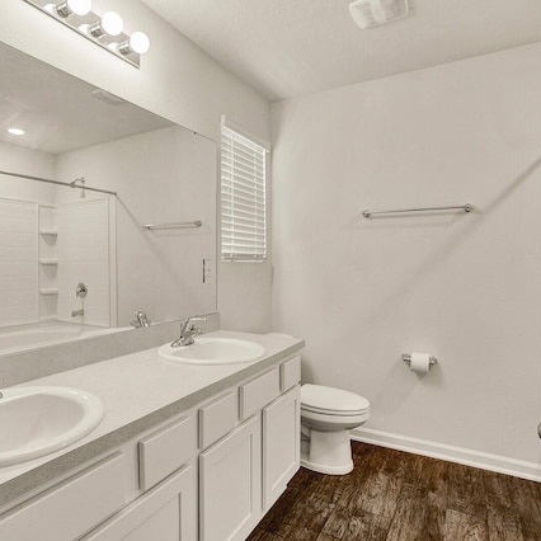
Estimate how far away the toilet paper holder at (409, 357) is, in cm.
251.6
